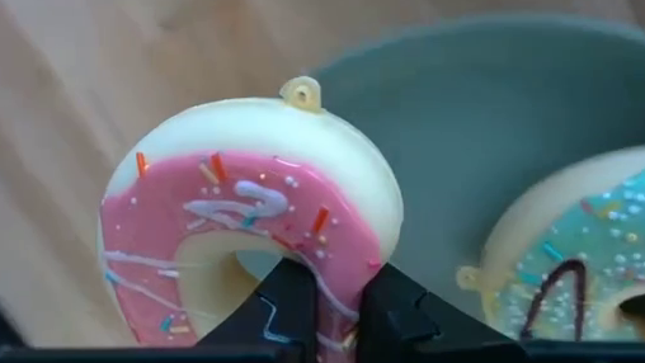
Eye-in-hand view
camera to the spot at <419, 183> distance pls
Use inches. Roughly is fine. It's about 5 in away.
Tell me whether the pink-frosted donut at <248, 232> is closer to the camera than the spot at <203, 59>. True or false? True
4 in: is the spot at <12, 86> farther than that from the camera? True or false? True
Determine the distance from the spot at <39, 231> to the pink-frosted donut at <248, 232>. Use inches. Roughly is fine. Roughly 7 in in a straight line.
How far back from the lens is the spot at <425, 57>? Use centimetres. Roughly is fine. Depth: 12 cm.
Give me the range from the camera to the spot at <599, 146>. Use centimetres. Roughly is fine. That's 12 cm.
